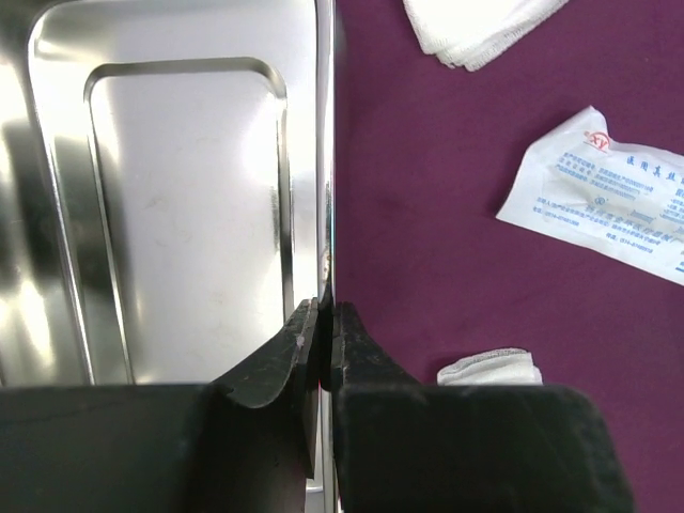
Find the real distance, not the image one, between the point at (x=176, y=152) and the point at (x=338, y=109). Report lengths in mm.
73 mm
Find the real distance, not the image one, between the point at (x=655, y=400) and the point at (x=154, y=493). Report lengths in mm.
245 mm
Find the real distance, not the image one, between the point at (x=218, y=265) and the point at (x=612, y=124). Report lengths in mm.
180 mm
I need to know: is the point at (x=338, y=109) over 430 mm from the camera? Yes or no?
no
